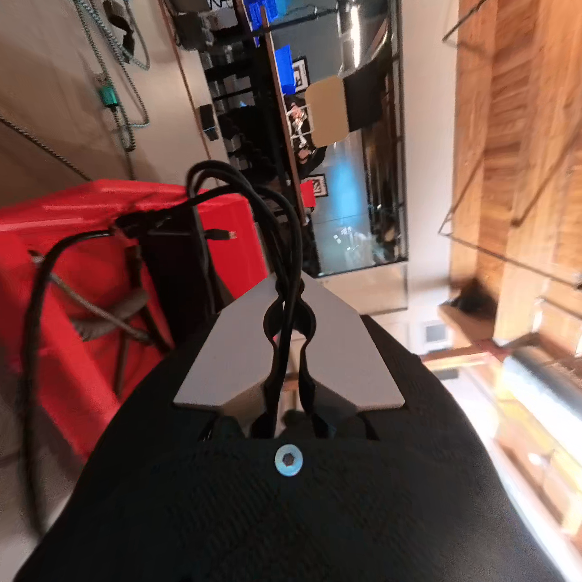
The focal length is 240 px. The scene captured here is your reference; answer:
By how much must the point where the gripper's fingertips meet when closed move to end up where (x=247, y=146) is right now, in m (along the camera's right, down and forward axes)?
(-0.293, -0.970, 1.506)

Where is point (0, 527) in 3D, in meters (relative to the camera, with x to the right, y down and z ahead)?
(-0.153, 0.124, 0.128)

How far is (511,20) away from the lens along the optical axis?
2649mm

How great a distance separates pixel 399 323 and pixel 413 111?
3383 millimetres

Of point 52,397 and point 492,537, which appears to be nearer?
point 492,537

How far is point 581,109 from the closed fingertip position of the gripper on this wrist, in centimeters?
363.7

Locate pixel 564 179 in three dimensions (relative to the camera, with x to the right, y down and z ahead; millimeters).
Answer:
(2681, -1095, 2393)

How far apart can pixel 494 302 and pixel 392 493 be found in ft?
15.89

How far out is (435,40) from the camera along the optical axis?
2.98m

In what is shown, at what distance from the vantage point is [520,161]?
243.8 cm

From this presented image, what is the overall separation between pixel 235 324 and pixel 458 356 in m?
4.07

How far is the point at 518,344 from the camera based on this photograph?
3197 mm

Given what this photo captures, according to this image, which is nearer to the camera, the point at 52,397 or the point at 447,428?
the point at 447,428

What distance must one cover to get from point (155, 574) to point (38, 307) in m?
0.13

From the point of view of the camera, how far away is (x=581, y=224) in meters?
2.35

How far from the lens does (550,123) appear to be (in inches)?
87.62

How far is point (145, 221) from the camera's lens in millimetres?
174

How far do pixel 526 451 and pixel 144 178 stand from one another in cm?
561.3

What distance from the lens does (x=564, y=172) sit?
2.37 meters

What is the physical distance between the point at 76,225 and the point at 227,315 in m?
0.15

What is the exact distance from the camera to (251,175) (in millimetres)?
2218

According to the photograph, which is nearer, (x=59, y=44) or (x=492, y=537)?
(x=492, y=537)

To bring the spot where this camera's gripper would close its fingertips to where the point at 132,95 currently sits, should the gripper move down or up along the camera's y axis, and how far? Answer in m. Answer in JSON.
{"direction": "up", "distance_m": 0.234}

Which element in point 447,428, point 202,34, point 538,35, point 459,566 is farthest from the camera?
point 538,35

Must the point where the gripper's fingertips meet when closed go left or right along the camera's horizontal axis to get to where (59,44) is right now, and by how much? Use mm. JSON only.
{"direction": "left", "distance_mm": 208}

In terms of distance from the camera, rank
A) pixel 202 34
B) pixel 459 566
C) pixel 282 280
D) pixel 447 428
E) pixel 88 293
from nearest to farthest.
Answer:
pixel 459 566
pixel 447 428
pixel 282 280
pixel 88 293
pixel 202 34

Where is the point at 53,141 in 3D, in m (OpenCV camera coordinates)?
(-0.192, -0.121, 0.197)
